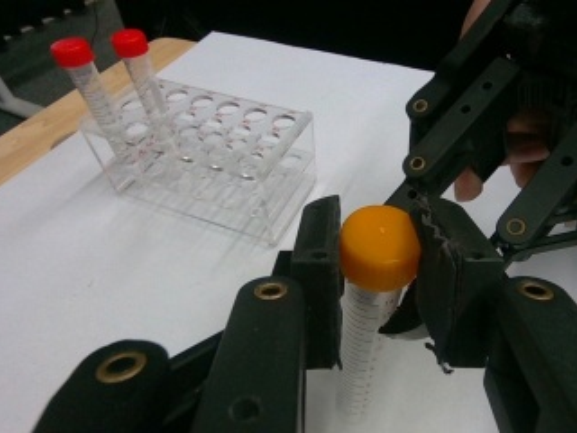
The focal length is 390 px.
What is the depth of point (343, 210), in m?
0.33
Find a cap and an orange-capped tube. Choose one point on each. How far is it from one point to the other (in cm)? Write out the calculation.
Cap: at (71, 49), depth: about 24.6 cm
Orange-capped tube: at (377, 237), depth: about 8.9 cm
Gap across the image: about 21.1 cm
Depth gap = 24.6 - 8.9 = 15.7 cm
Straight-line distance = sqrt(gap across the image^2 + depth gap^2) = sqrt(21.1^2 + 15.7^2) = 26.3 cm
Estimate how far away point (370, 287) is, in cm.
8.9
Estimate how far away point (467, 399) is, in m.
0.23
